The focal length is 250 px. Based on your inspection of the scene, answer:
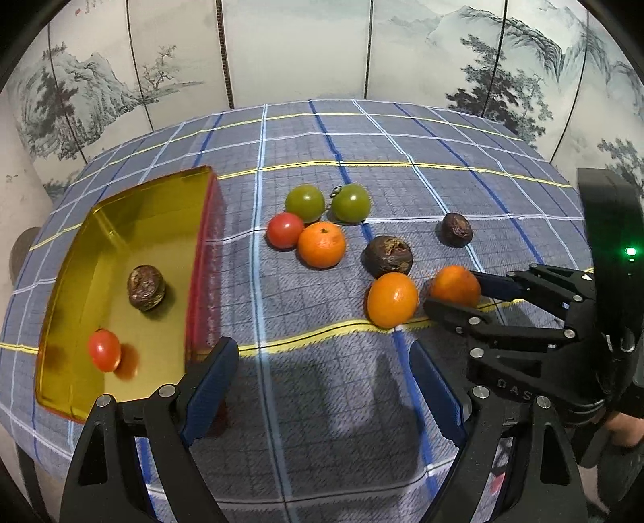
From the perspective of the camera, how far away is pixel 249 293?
0.187 metres

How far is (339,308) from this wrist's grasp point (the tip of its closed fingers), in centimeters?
5.0

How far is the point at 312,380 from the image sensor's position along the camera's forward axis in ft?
0.490

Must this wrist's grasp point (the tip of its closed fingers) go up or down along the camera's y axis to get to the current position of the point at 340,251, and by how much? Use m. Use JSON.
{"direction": "up", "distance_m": 0.051}

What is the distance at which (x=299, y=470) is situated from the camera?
114 mm

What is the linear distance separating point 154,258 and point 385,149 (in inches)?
13.25

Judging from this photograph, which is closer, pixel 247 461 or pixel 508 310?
pixel 247 461

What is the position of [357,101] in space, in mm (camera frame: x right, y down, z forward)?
(83, -404, 483)

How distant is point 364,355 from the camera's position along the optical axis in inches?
6.16

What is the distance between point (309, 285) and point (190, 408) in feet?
0.445

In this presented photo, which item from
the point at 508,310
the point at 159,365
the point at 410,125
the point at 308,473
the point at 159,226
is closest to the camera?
the point at 308,473

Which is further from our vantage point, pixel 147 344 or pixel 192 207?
pixel 192 207

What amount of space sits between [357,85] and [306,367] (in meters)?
0.943

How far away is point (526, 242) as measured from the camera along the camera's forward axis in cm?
22.5

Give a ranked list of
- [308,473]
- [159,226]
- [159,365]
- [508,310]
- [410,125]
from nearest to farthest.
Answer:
[308,473] < [159,365] < [508,310] < [159,226] < [410,125]

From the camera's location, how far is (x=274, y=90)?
69.1 centimetres

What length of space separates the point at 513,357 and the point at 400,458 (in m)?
0.090

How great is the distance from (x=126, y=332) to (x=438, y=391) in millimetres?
231

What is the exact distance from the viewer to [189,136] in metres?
0.387

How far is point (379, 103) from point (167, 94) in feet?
2.804

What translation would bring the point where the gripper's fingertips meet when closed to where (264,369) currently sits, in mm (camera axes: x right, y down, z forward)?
(-38, 31, 23)

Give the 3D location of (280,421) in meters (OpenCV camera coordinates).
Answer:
(-0.026, 0.093, 0.134)

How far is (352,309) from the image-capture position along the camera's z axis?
178 mm

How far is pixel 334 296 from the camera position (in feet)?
0.606

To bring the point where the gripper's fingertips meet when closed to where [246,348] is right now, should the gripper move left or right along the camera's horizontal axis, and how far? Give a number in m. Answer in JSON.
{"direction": "left", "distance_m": 0.053}

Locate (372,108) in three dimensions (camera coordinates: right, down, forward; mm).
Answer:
(112, -363, 454)
